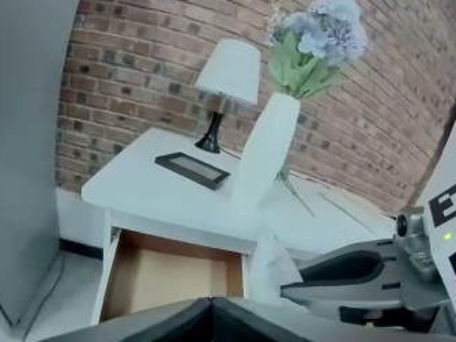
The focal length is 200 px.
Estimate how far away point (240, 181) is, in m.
0.368
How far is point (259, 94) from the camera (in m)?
0.764
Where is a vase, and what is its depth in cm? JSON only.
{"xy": [267, 147], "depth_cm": 32.6}
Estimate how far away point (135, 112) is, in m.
0.755
